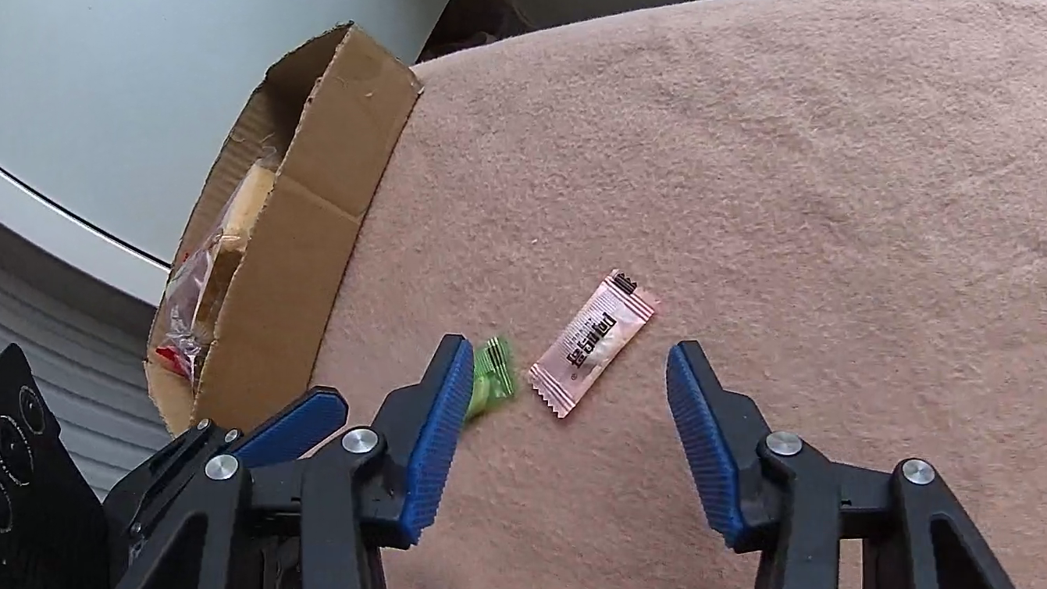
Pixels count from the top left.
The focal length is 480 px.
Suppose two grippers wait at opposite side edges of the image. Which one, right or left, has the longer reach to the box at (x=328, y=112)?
right
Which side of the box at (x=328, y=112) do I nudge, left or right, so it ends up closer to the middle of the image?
left
